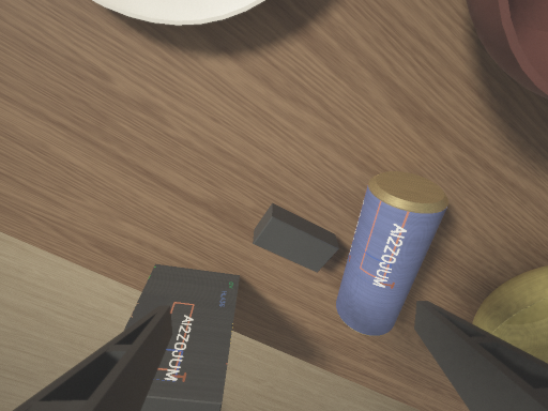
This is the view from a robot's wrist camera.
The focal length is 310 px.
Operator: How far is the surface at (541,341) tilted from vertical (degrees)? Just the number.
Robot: 49
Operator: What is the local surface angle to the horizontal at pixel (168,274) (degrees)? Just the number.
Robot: 90
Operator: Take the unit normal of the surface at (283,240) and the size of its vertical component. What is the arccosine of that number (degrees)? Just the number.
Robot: 0
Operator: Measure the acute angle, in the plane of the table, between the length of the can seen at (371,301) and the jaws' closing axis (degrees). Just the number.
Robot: 86
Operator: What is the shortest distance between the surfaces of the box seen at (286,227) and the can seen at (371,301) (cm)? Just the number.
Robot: 0.9
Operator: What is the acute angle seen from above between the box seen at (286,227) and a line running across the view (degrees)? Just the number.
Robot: 30
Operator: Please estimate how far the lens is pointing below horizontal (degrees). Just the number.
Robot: 57
